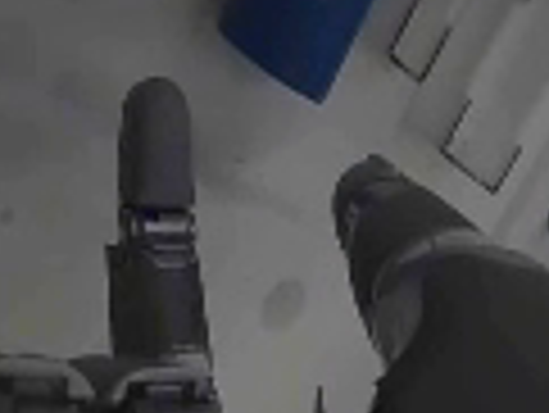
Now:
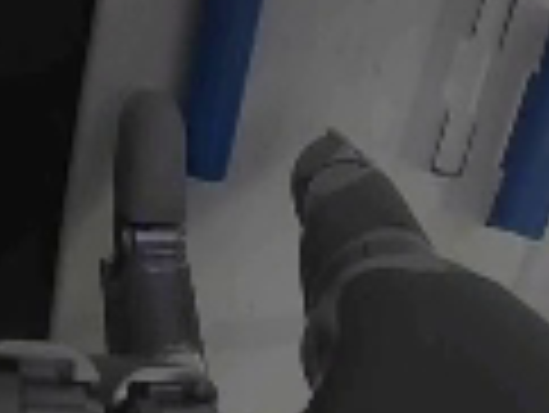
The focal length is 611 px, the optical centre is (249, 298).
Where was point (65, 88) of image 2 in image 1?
out of view
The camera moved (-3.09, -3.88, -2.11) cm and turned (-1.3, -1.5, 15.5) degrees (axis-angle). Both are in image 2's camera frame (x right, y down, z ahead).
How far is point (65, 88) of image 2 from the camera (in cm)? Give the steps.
In image 1: out of view, so can't triangulate
Estimated depth ≈ 13.2 cm
